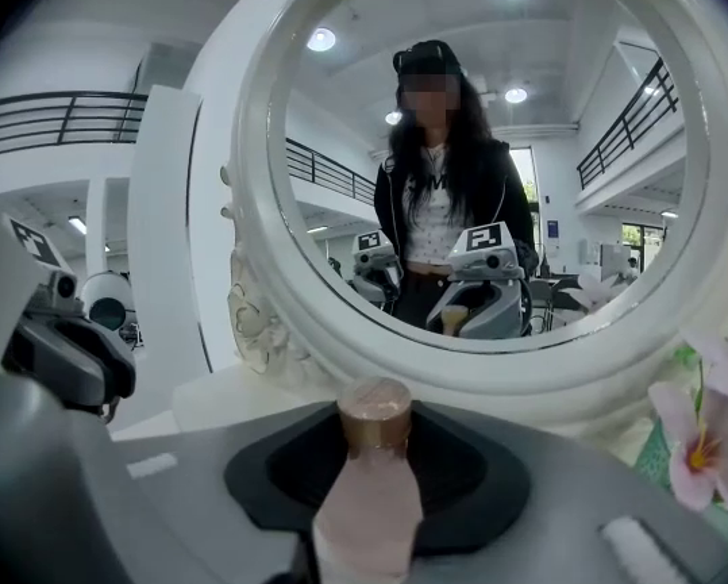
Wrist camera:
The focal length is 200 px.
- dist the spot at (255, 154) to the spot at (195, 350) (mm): 881
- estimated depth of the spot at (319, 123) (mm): 3397
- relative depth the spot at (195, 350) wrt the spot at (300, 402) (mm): 510
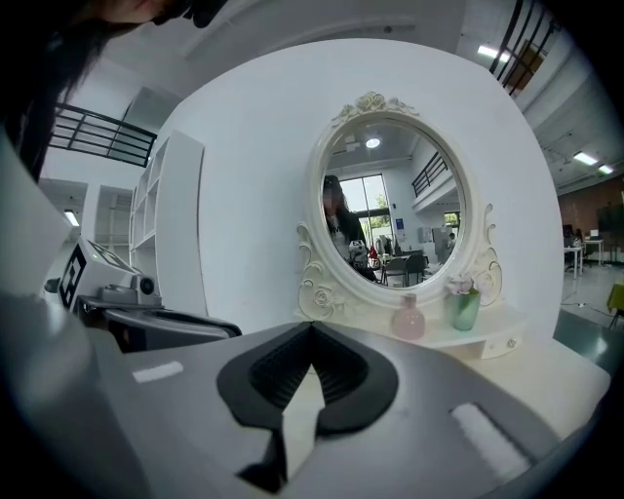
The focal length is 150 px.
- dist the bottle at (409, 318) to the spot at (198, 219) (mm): 1066
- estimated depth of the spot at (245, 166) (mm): 587
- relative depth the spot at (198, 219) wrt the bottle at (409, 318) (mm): 425
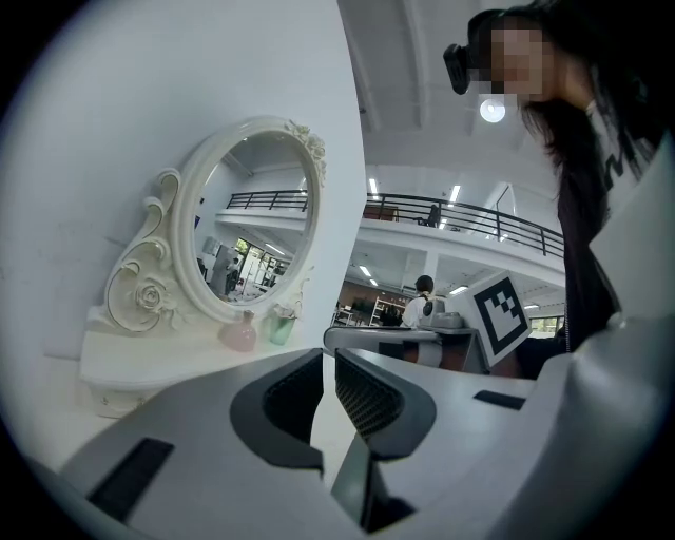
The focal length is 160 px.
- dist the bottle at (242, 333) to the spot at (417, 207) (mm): 4163
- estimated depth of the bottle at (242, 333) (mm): 378
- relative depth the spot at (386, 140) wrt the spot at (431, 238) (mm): 971
